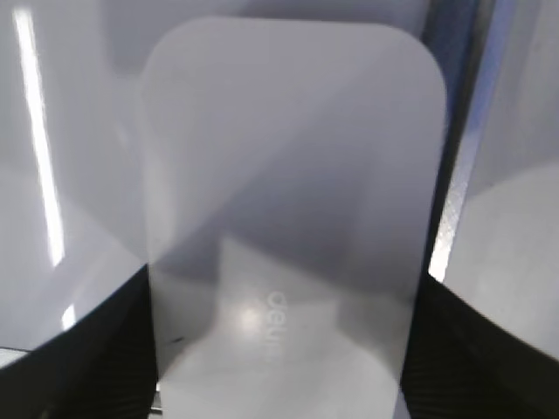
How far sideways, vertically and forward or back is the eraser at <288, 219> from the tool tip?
Right: 0.2 cm; up: 3.1 cm; back: 2.0 cm
